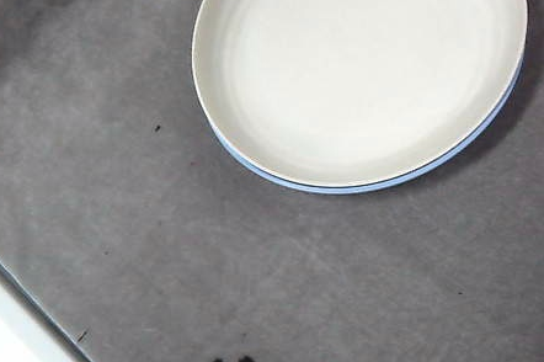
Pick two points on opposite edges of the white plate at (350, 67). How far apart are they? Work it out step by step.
Real size ≈ 19.6 cm
Opposite edges: (193, 70), (517, 70)
Size in the image = 517 - 193 = 324 px
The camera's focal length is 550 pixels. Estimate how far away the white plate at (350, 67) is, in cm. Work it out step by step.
Depth = focal length · real size / size in the image = 550 · 19.6 / 324 = 33.3 cm
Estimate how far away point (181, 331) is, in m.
0.356
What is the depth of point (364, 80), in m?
0.358
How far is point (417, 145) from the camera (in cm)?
33.0
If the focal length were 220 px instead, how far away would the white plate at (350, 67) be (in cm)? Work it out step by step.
Depth = focal length · real size / size in the image = 220 · 19.6 / 324 = 13.3 cm
